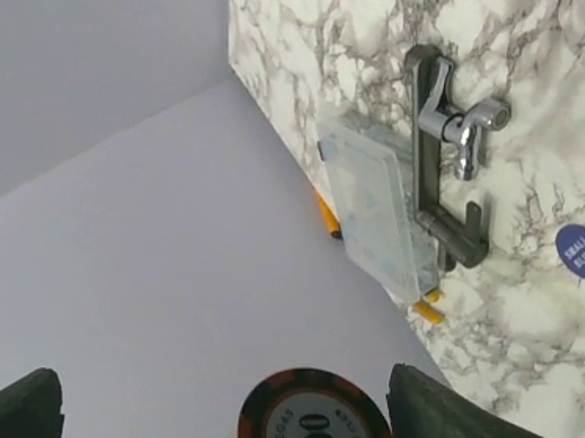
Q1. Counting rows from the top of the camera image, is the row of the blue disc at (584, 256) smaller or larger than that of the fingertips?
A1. smaller

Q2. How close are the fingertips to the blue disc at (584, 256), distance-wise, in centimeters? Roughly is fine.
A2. 42

